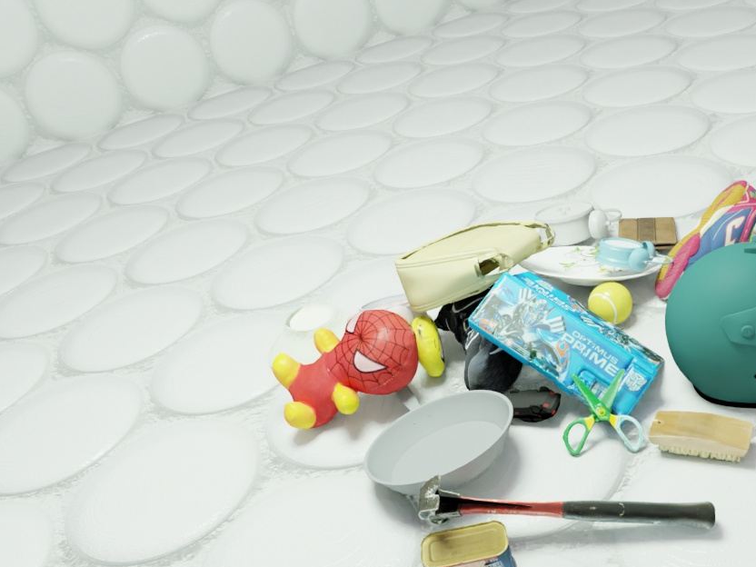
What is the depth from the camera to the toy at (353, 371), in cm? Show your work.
Edges: (285, 408), (417, 347)
Real size across the line of sight ~ 20.6 cm
Size in pixels = sqrt((417 - 285)**2 + (408 - 347)**2) = 145 px
Focal length ~ 830 px
Distance from the camera = focal length * real size / size in pixels = 830 * 20.6 / 145 = 117.9 cm
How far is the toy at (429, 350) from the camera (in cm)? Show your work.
Edges: (421, 315), (435, 377)
Real size across the line of sight ~ 9.4 cm
Size in pixels = sqrt((435 - 421)**2 + (377 - 315)**2) = 64 px
Distance from the camera = focal length * real size / size in pixels = 830 * 9.4 / 64 = 121.9 cm
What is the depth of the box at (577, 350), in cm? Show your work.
Edges: (488, 292), (644, 395)
Real size across the line of sight ~ 25.1 cm
Size in pixels = sqrt((644 - 488)**2 + (395 - 292)**2) = 187 px
Distance from the camera = focal length * real size / size in pixels = 830 * 25.1 / 187 = 111.4 cm
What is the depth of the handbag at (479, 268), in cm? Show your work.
Edges: (403, 290), (551, 229)
Real size across the line of sight ~ 24.0 cm
Size in pixels = sqrt((551 - 403)**2 + (290 - 229)**2) = 160 px
Distance from the camera = focal length * real size / size in pixels = 830 * 24.0 / 160 = 124.5 cm
